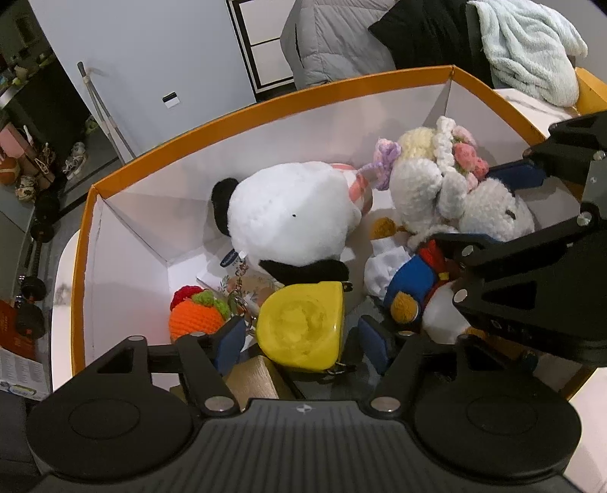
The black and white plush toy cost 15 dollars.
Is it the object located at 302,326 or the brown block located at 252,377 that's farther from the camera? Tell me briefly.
Probably the object located at 302,326.
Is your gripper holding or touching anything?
The yellow object is between my gripper's fingers, but there are visible gaps, so I don't appear to be gripping it.
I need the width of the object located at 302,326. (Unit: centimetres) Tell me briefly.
Probably around 5.0 centimetres.
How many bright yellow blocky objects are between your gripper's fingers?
Just one
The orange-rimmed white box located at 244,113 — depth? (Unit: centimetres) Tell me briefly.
Estimated at 16.3 centimetres.
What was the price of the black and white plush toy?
The black and white plush toy cost 15 dollars.
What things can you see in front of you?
I can see a white box with an orange rim holding plush toys, an orange knitted item and a yellow object, with a grey jacket and a pale towel behind it.
